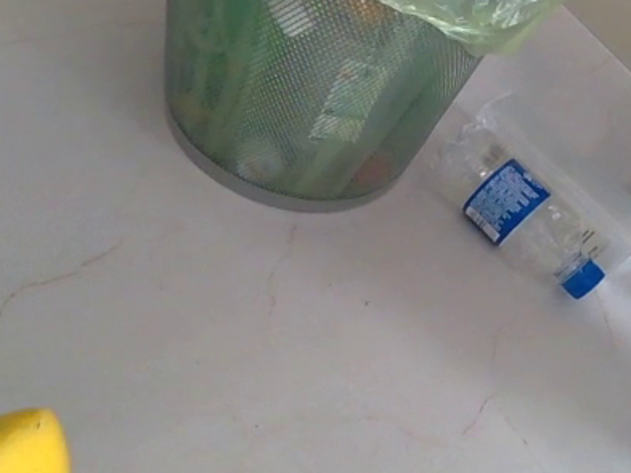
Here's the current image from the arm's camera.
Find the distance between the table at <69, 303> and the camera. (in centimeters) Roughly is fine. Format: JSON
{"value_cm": 39}
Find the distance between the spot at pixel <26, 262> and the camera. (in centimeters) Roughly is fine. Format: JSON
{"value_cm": 39}
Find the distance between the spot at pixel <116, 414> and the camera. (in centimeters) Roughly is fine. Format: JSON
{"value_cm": 36}
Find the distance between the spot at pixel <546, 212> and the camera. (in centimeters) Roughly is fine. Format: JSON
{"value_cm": 47}
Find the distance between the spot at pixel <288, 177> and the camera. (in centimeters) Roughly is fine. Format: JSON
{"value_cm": 44}
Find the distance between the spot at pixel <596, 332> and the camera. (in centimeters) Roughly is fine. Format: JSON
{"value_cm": 48}
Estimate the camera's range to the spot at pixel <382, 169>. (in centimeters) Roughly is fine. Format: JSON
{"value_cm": 46}
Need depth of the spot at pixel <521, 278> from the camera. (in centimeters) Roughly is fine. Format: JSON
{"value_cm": 50}
